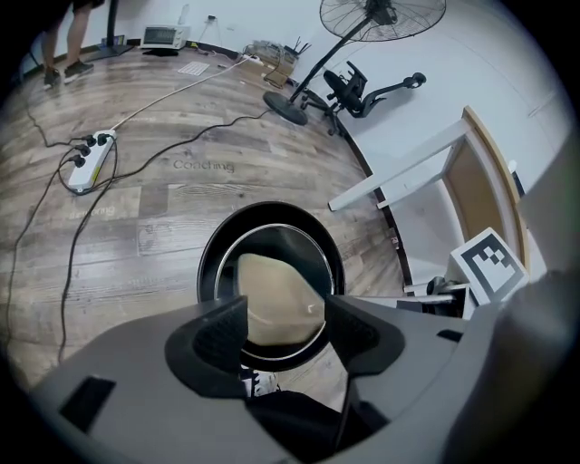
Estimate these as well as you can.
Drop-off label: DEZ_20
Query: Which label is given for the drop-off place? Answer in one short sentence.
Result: The drop-off label is DEZ_20.
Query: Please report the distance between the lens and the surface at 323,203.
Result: Close to 0.730 metres.
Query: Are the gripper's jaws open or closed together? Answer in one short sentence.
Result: The jaws are open, with a gap between them.
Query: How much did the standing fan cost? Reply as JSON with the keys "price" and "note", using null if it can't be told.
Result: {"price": null, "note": "The photo does not show what the fan cost."}
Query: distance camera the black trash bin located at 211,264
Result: Estimated at 0.135 metres.
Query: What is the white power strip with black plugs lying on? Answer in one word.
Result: Floor
